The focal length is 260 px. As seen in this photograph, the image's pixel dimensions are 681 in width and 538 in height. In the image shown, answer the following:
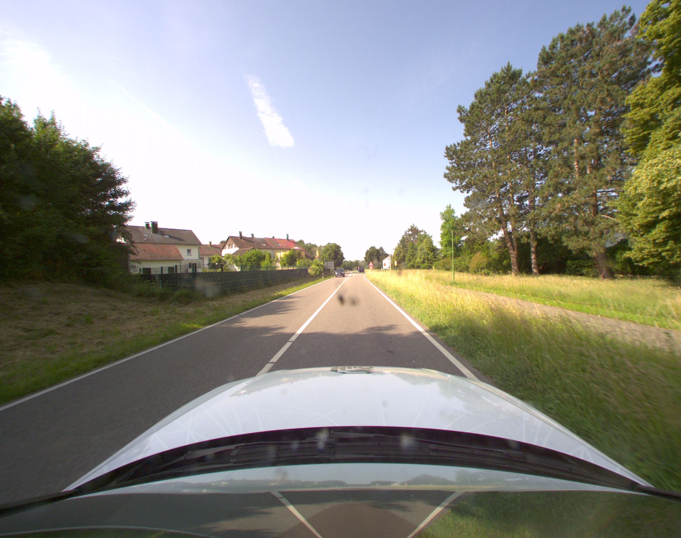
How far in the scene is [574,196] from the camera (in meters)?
18.7

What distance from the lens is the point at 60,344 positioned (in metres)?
6.07

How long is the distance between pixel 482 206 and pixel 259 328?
950 inches

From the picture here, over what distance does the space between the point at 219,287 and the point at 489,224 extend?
2300 centimetres

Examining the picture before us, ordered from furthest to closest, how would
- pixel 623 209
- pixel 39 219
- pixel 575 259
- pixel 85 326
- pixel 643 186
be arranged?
pixel 575 259
pixel 623 209
pixel 643 186
pixel 39 219
pixel 85 326

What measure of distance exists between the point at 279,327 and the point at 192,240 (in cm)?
5974

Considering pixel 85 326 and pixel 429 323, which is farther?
pixel 85 326

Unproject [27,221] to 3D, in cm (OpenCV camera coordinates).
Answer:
(-965, -145, 841)

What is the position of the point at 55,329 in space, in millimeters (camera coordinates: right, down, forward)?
(-7454, 1560, 7145)

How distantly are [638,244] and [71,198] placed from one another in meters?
24.7

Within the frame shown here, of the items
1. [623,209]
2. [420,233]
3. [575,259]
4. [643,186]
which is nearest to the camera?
[643,186]

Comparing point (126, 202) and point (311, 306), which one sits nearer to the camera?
point (311, 306)

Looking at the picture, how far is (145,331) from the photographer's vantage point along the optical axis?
25.0 feet

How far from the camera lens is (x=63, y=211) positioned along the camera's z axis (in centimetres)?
1058

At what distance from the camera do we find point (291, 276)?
3105cm

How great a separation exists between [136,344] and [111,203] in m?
11.2

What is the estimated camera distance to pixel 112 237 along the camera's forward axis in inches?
474

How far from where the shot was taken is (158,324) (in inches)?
329

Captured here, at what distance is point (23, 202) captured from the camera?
8951 millimetres

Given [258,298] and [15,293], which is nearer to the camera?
[15,293]

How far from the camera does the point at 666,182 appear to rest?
27.1ft

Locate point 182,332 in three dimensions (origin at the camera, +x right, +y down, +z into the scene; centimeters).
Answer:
(-433, 172, 738)

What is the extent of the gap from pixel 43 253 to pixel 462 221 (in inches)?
1174
